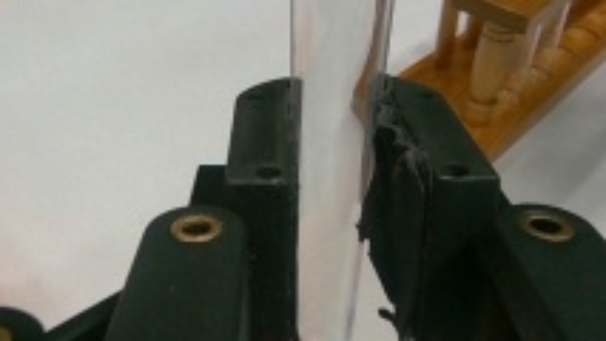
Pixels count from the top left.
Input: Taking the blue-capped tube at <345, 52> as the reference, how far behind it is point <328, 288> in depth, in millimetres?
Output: approximately 28 mm
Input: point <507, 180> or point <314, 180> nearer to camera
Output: point <314, 180>
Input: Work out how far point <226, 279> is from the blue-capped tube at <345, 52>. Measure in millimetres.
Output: approximately 30 mm
